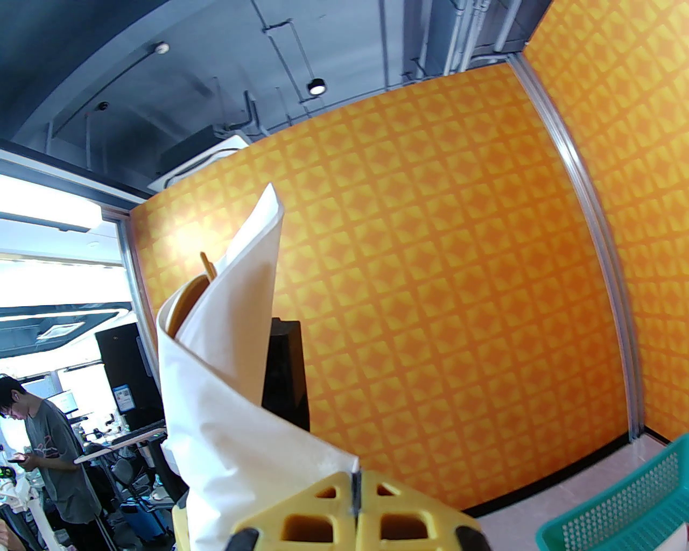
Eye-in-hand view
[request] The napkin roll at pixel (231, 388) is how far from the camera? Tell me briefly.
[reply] 0.10 meters, roughly.
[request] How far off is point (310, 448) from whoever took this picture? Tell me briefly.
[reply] Estimated at 0.10 meters.
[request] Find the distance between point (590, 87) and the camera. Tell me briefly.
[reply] Approximately 0.46 meters.
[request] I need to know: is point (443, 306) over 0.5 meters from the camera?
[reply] yes
